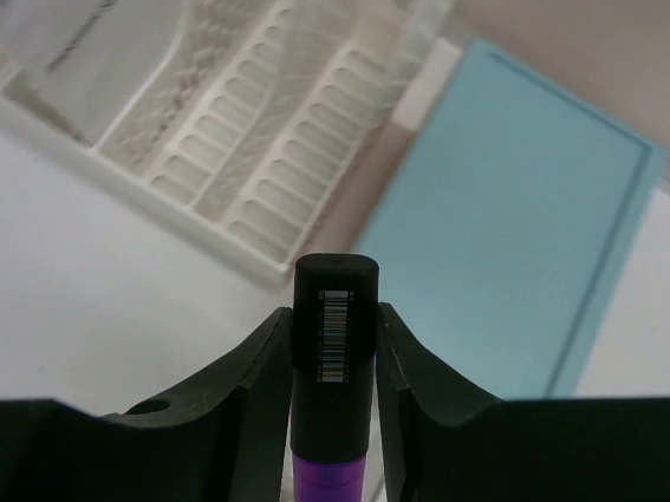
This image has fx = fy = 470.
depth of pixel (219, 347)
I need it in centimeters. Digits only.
40

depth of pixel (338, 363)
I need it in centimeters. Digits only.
14

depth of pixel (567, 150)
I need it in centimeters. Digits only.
31

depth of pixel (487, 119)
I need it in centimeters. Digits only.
31

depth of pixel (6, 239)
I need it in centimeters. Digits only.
40

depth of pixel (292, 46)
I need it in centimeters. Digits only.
35

